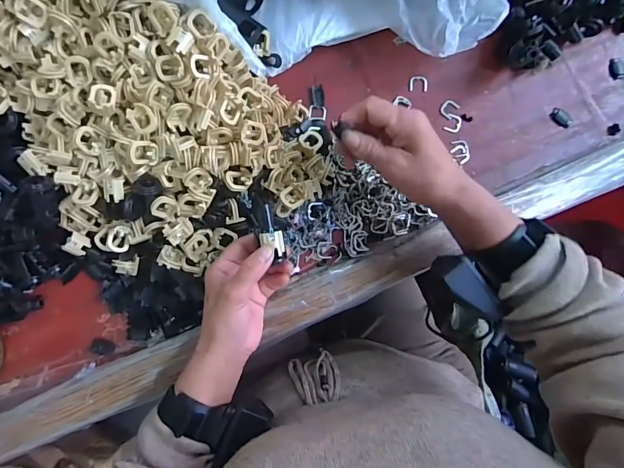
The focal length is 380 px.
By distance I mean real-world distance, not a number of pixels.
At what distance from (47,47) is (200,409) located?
350 millimetres

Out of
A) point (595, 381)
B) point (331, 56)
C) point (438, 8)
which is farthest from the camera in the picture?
point (331, 56)

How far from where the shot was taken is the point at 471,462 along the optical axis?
9.43 inches

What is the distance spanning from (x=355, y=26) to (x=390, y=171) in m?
0.198

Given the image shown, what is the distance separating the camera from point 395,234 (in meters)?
0.426

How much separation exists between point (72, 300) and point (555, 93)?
1.905 feet

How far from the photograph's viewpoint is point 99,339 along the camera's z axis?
378 millimetres

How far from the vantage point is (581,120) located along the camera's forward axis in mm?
461

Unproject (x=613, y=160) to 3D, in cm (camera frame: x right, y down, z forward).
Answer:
(32.2, -7.9, 44.9)

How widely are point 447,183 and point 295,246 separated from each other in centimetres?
16.2

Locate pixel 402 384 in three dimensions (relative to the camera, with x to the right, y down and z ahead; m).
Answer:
(0.091, 0.156, 0.404)

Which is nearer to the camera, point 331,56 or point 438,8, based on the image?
point 438,8

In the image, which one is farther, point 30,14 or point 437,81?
point 437,81

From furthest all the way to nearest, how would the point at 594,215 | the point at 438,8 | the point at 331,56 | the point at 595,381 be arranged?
the point at 594,215, the point at 331,56, the point at 438,8, the point at 595,381

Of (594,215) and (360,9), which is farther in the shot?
(594,215)

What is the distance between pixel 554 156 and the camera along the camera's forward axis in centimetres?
45.7

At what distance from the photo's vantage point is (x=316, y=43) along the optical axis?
0.406 meters

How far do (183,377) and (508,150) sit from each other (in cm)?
41.6

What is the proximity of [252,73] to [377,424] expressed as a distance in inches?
13.51

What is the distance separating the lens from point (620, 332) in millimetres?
318

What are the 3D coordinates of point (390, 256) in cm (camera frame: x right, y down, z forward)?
(8.1, 2.3, 41.5)

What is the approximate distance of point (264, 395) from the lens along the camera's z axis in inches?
16.00

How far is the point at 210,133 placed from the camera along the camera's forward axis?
35.1cm
